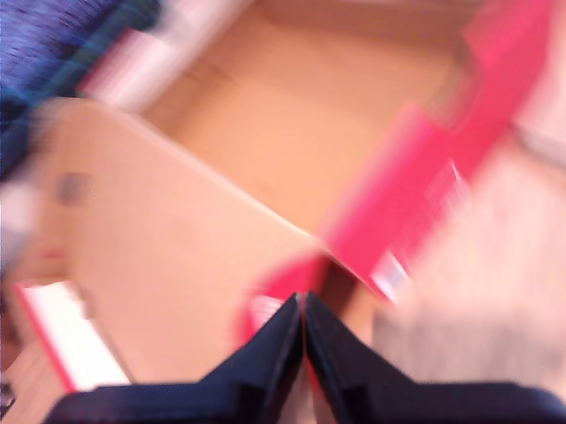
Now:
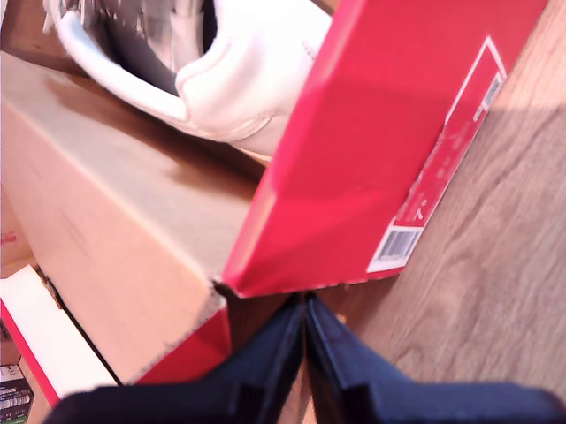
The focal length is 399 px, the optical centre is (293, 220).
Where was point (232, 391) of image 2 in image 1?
on the gripper
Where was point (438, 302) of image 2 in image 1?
[400, 327]
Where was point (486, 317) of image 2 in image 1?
[430, 337]
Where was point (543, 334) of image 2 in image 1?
[463, 348]
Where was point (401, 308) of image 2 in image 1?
[375, 330]
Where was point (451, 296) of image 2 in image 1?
[409, 323]
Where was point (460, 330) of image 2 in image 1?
[412, 345]
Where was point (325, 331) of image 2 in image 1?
on the gripper
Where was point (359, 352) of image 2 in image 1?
on the gripper
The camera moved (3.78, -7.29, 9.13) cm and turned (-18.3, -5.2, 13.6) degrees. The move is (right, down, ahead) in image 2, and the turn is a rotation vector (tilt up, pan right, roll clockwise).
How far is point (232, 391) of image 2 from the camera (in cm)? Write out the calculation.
Same point in image 1: it moves with the camera, so can't triangulate
Estimated depth ≈ 5.7 cm
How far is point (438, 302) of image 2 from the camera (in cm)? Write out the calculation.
Same point in image 1: (400, 327)
Lens distortion: small
Corrected for the turn = (400, 327) rotated by (18.3, 5.2, -13.6) degrees = (444, 167)
Disparity in y = 167 - 302 = -135 px
Pixels from centre = 167 - 220 = -53 px
Depth = (focal length × move down - pixels from centre × move ahead) / disparity = (399 × (-7.29) - (-53) × 9.13) / (-135) = (-2908.71 - (-483.89)) / (-135) = -2424.82 / (-135) = 18.0 cm
